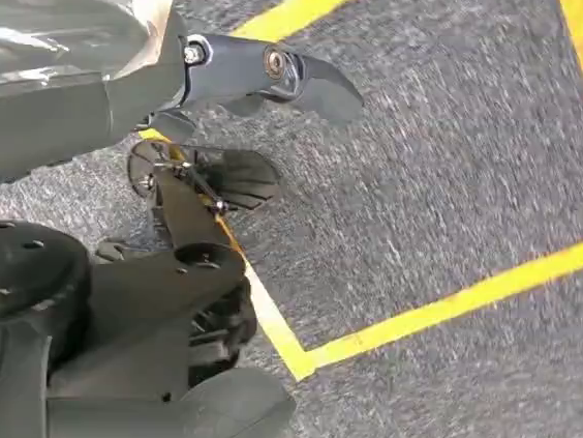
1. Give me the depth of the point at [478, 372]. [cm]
Approx. 68.7 centimetres
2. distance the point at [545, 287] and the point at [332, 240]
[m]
Approx. 0.296 metres
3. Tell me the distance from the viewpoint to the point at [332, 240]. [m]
Approx. 0.610 metres
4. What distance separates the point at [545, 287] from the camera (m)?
Approx. 0.635 metres
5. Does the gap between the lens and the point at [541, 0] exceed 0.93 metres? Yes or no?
No
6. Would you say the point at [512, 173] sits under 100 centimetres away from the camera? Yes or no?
Yes
